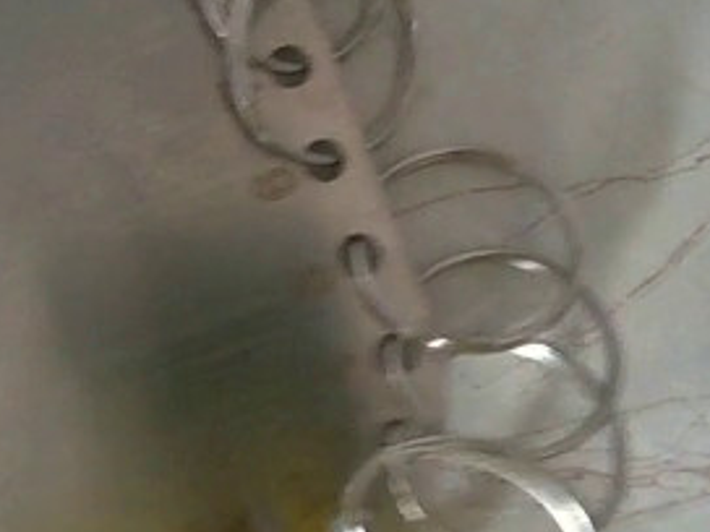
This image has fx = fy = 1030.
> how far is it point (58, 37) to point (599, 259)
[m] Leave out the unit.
0.061
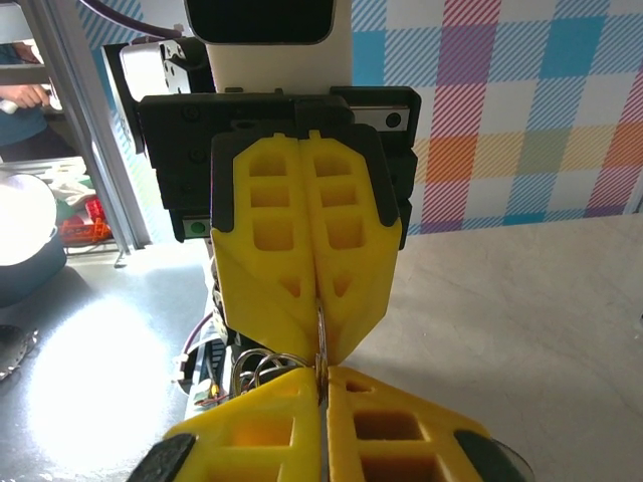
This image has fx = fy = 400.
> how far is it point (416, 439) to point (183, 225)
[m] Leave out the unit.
0.126
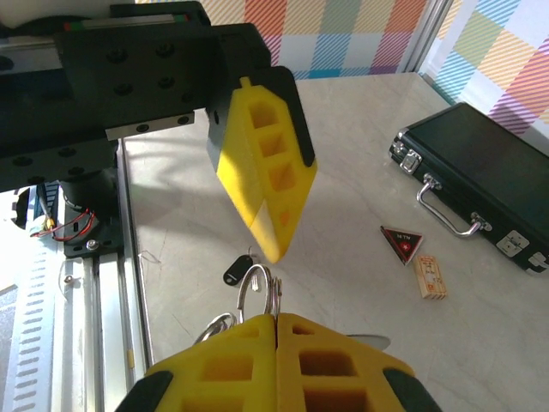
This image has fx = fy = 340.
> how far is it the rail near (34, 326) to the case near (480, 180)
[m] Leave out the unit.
0.627
